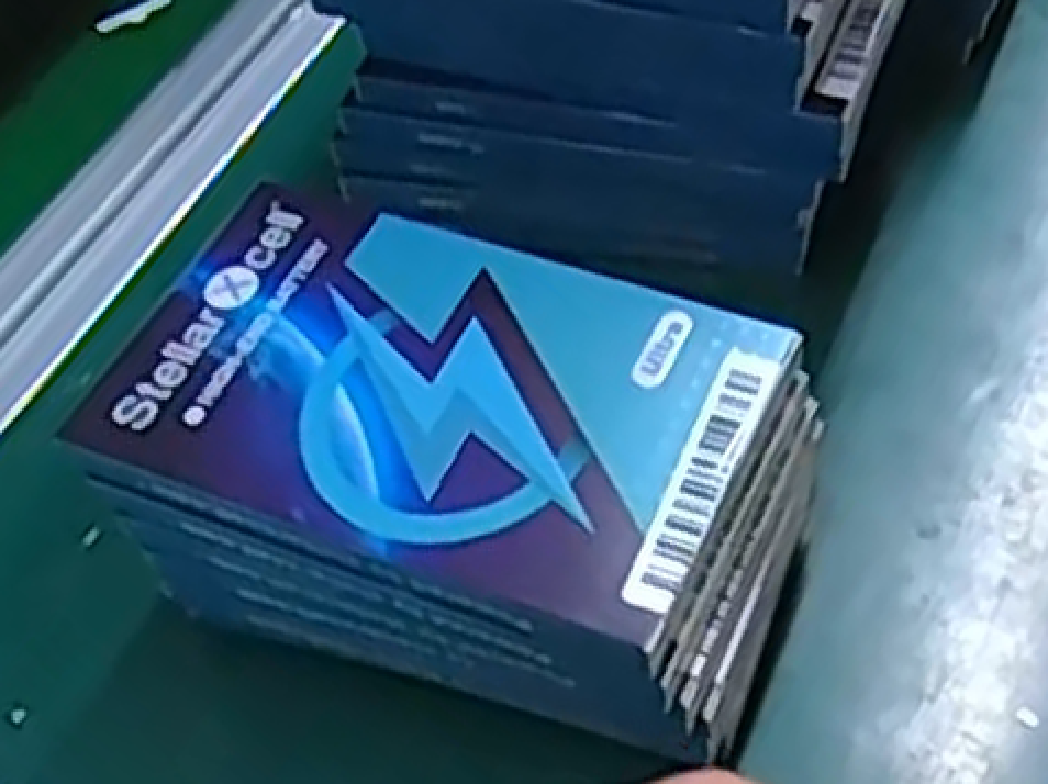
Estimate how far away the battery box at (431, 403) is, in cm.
32.6
